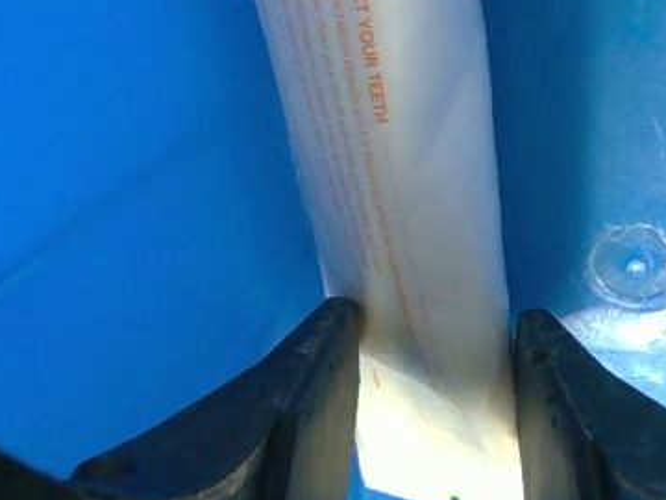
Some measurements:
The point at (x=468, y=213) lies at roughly 12.3 cm from the camera.
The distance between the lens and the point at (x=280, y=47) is 11.7 cm.
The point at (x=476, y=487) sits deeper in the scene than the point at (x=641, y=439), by 7.3 cm.
